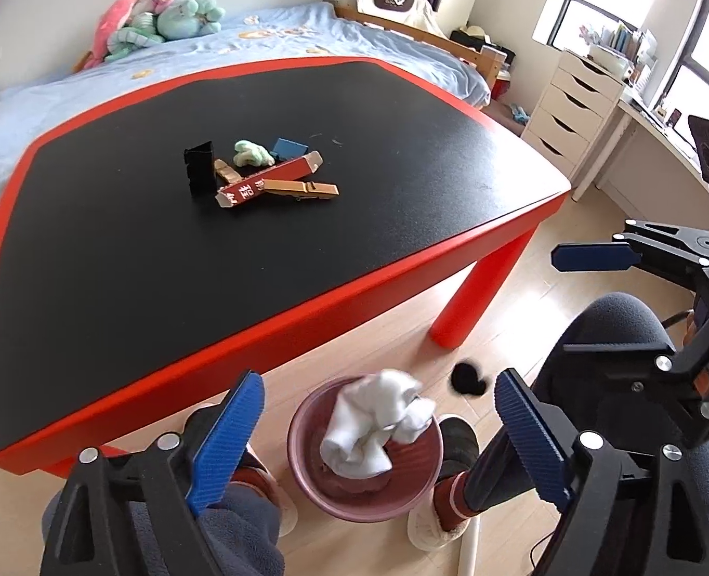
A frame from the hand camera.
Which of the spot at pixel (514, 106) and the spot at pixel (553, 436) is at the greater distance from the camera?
The spot at pixel (514, 106) is further away.

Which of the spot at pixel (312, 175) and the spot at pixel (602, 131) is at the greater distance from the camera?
The spot at pixel (602, 131) is further away.

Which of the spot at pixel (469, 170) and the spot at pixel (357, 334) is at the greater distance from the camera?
The spot at pixel (357, 334) is further away.

